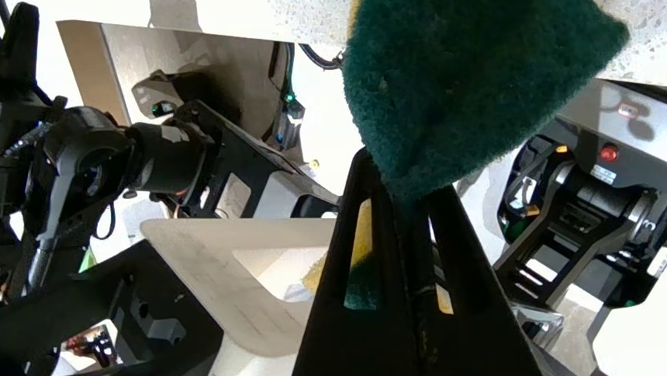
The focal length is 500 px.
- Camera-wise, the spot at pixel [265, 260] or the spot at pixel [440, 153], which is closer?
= spot at pixel [440, 153]
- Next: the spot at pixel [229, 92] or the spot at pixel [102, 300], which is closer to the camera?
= spot at pixel [102, 300]
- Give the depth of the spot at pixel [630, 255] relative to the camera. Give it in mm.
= 1006
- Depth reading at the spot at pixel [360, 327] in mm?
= 85
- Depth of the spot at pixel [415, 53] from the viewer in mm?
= 102
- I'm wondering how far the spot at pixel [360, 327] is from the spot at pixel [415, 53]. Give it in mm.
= 56
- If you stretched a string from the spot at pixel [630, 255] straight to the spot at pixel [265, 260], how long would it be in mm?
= 917
